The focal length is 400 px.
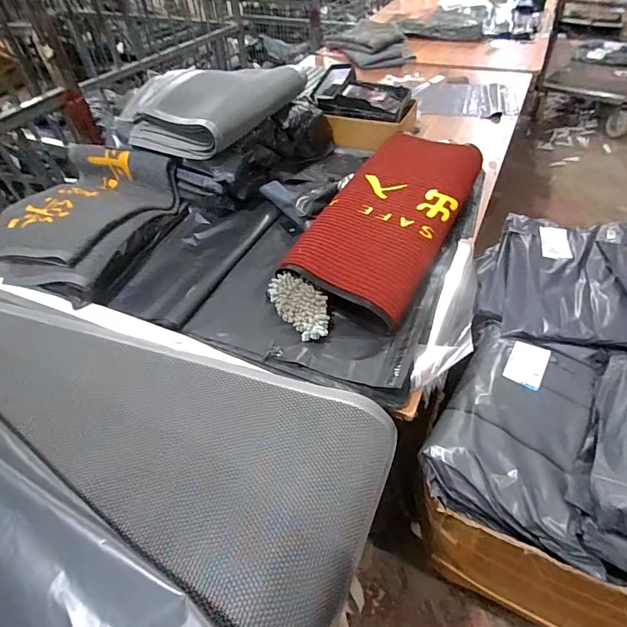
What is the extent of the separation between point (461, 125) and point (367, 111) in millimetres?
436

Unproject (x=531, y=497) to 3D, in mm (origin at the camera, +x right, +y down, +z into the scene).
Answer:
(393, 333, 726)

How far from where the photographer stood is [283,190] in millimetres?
1179

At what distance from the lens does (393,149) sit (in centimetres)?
126.2

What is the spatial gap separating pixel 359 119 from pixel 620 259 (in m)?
0.889

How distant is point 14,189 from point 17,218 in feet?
4.578

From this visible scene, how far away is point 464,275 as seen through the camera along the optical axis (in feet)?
3.326

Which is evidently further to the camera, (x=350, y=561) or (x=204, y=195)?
(x=204, y=195)

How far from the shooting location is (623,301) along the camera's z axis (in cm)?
92.5

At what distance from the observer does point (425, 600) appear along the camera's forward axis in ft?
3.883

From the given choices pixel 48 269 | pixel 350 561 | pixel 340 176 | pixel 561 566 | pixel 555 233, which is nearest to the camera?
pixel 350 561

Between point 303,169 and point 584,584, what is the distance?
1224 mm

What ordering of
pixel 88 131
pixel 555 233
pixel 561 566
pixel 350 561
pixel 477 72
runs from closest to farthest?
1. pixel 350 561
2. pixel 561 566
3. pixel 555 233
4. pixel 88 131
5. pixel 477 72

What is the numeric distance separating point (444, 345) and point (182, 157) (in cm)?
86.2

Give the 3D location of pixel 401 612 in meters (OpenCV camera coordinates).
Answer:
(0.253, 0.861, 1.156)

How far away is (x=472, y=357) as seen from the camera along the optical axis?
3.201 feet

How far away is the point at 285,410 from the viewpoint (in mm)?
728

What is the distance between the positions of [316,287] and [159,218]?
55.0 centimetres

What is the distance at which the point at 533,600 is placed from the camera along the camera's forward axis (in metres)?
0.815

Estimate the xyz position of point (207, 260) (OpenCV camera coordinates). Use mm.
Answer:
(-288, -143, 1091)

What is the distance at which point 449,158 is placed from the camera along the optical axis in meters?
1.181

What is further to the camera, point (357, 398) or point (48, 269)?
point (48, 269)

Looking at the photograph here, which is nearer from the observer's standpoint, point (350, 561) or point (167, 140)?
point (350, 561)
